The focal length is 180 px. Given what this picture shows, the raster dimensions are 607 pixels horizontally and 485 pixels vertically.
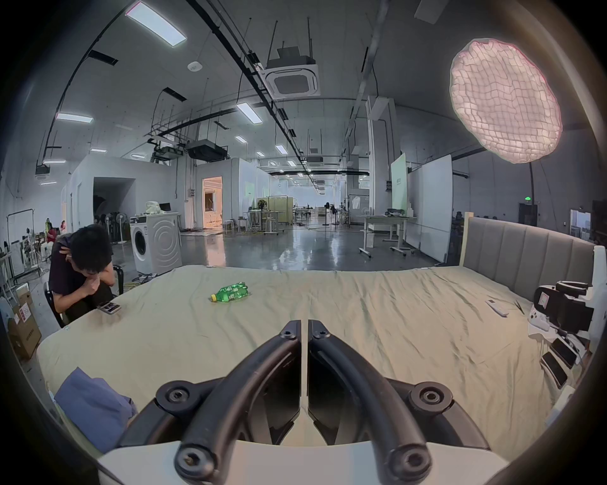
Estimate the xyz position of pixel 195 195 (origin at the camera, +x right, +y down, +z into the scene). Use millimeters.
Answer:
(-4585, -2017, 6632)

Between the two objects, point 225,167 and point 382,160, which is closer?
point 382,160

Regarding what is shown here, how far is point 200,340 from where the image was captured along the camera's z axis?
0.41 m

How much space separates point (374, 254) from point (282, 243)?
2178 mm

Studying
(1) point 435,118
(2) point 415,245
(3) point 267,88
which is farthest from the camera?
(1) point 435,118

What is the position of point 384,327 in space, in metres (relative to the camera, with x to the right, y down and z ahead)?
(0.254, 0.265, 0.487)

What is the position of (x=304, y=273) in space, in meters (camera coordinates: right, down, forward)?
(0.007, 0.170, 0.996)

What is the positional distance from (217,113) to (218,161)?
290.2 centimetres

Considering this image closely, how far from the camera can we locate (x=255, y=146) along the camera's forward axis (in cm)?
728.2

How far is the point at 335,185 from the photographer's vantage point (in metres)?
7.04

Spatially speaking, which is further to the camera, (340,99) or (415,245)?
(340,99)

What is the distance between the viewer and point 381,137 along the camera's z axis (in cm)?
512.9

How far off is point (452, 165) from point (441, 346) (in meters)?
2.84

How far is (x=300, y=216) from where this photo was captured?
7047 millimetres

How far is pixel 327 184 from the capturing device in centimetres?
708.1

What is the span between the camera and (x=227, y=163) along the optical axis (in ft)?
21.17

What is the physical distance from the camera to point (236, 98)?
13.374 ft

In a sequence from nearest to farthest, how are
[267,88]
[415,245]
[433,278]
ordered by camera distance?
[433,278], [267,88], [415,245]

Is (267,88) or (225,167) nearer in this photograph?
(267,88)

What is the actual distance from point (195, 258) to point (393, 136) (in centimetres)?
683.9

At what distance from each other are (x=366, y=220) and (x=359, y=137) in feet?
16.66

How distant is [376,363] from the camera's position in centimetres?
34.9

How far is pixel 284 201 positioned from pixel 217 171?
308.7 cm
